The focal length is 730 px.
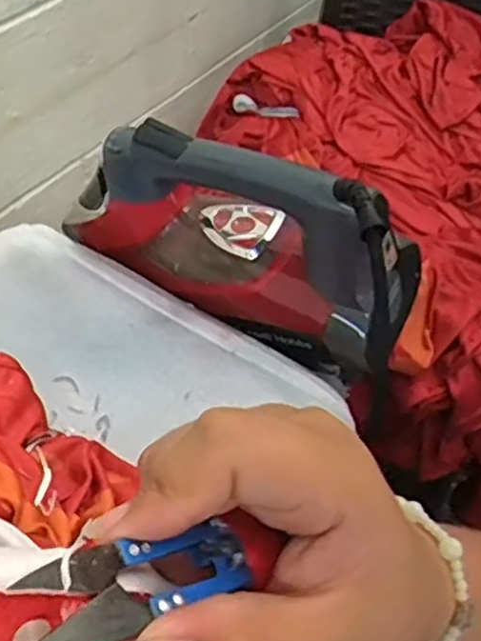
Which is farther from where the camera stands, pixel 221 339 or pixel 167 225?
pixel 167 225

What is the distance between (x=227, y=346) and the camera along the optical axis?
496 millimetres

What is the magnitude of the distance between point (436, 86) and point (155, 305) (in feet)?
1.99

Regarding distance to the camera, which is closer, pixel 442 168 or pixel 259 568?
pixel 259 568

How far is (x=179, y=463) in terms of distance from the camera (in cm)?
18.9

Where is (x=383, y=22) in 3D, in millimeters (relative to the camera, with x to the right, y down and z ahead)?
(204, -428, 1044)

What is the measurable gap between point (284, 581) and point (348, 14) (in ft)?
3.24

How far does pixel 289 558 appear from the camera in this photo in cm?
20.9

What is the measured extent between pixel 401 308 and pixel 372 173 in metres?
0.38

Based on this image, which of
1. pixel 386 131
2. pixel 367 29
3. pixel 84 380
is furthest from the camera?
pixel 367 29

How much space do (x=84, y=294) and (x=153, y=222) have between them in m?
0.08

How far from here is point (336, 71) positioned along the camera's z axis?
92.8 centimetres

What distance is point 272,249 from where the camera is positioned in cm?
54.3

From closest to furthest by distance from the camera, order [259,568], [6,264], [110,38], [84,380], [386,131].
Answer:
[259,568]
[84,380]
[6,264]
[110,38]
[386,131]

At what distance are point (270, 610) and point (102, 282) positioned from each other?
36.7cm

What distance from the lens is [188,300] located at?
54.2 cm

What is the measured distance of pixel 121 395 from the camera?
46.2 cm

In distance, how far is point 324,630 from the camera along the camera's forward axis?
19.8 centimetres

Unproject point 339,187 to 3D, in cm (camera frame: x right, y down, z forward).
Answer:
(6.1, -8.3, 45.2)

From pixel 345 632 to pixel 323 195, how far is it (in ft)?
1.01

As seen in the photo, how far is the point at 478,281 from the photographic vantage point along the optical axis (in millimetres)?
821

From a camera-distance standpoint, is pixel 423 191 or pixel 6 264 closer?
pixel 6 264

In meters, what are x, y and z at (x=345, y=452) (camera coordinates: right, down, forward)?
(0.029, 0.037, 0.209)
